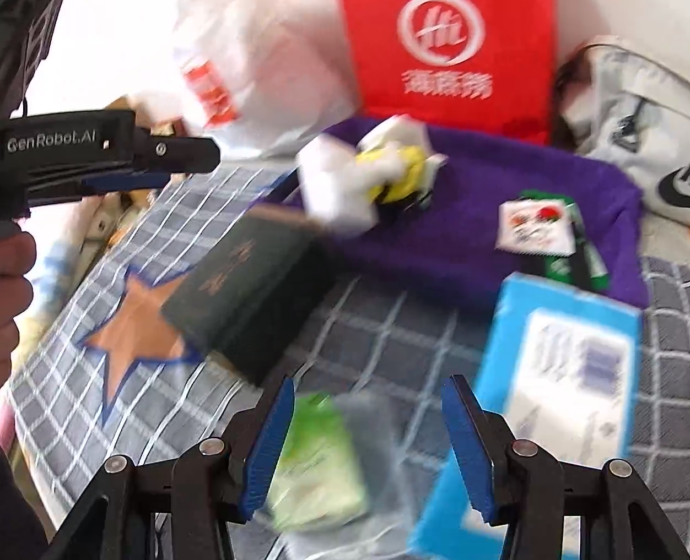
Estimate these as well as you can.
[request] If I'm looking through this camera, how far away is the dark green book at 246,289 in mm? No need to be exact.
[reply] 210
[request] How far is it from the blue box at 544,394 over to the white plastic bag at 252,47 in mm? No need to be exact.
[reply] 403
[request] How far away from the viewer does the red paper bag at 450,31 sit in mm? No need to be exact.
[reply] 261
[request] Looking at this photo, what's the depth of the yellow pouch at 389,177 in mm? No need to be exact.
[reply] 274
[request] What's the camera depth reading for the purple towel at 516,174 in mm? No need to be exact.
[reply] 315
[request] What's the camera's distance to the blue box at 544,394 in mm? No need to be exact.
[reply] 131
